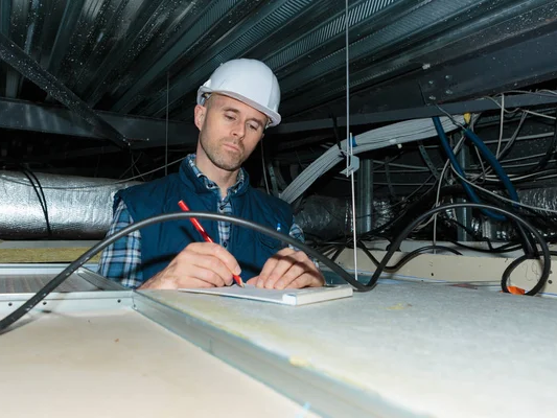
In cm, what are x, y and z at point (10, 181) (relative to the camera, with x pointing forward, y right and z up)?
(197, -122, 13)

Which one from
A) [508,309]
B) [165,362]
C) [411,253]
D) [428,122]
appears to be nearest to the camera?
[165,362]

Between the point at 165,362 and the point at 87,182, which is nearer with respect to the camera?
the point at 165,362

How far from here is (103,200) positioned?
2.10 m

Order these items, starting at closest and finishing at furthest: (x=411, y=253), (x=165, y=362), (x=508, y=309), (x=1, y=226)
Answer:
1. (x=165, y=362)
2. (x=508, y=309)
3. (x=411, y=253)
4. (x=1, y=226)

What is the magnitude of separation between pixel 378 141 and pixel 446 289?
1089 mm

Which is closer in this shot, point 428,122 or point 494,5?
point 494,5

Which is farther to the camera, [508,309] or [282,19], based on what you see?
[282,19]

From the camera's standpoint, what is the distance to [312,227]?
2.40 metres

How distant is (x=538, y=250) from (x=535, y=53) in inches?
21.1

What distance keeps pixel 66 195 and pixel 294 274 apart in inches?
65.7

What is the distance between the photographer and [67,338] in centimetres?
44

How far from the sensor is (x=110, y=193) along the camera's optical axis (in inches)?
83.2

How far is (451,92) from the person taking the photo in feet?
4.58

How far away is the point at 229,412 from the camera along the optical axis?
0.28 metres

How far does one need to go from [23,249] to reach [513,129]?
79.3 inches

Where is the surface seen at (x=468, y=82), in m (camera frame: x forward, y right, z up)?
(1.34, 0.60, 0.40)

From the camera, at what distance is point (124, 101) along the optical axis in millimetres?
1789

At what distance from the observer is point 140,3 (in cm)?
109

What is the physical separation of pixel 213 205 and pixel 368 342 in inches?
40.5

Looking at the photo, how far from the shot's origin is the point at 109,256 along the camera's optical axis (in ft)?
4.00

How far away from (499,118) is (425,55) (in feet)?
1.84

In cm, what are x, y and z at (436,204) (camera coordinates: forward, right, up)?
(173, 64, 2)
